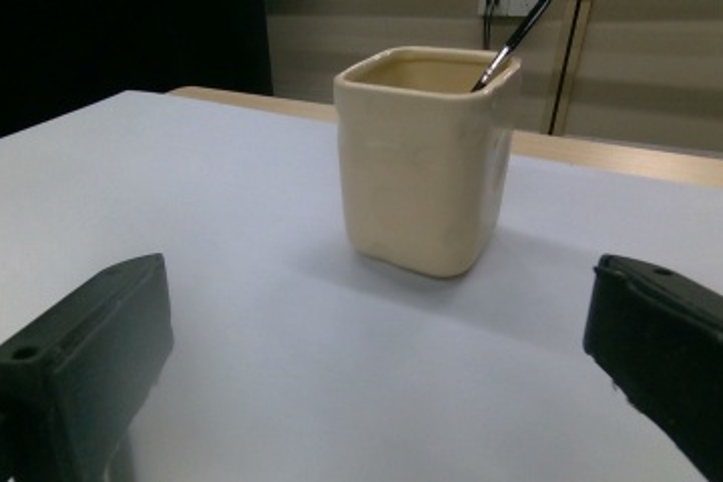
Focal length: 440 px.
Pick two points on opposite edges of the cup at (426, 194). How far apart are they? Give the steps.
Physical size ≈ 13.5 cm
Endpoints: (426, 47), (426, 274)
Size in pixels = 274 − 47 = 227 px
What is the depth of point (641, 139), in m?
1.293
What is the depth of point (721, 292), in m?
0.227
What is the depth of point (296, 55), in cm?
169.4
